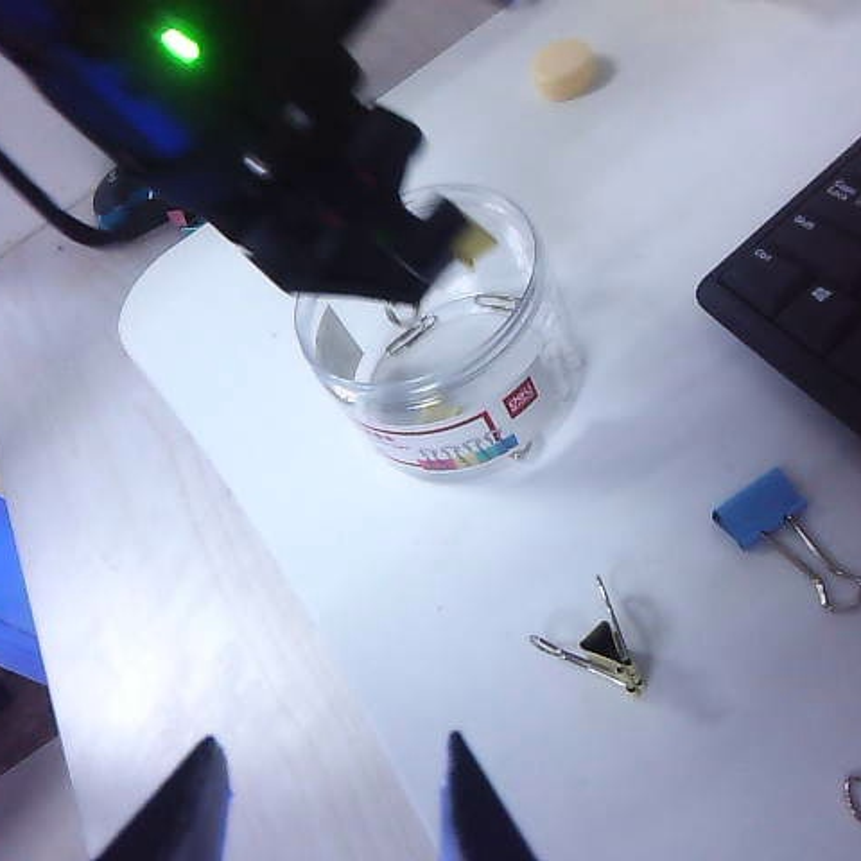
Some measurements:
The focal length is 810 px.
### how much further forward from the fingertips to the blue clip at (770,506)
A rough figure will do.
roughly 155 millimetres

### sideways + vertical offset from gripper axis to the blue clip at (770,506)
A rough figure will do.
right 122 millimetres, down 80 millimetres

